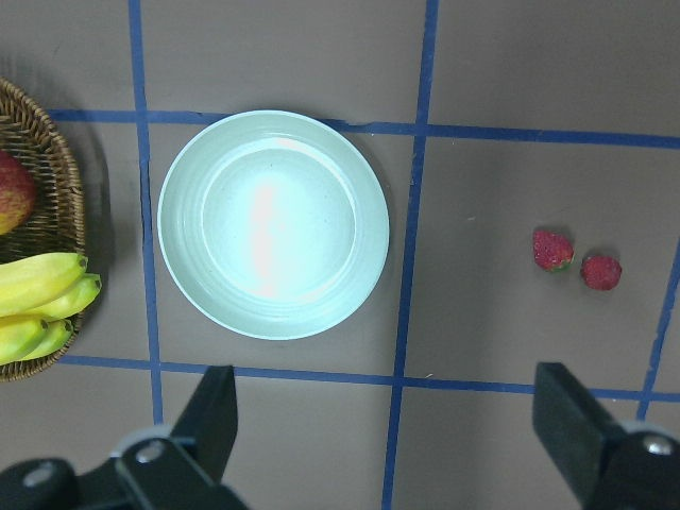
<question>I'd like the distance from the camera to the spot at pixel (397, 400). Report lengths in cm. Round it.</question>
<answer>48</answer>
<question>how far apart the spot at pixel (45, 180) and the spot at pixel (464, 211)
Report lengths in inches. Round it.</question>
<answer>14</answer>
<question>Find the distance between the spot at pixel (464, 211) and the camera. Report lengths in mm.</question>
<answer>432</answer>
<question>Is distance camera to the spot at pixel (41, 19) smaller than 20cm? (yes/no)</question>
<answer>no</answer>
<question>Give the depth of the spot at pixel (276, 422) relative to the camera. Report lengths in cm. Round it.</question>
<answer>50</answer>
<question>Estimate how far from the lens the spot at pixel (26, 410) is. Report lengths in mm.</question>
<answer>502</answer>
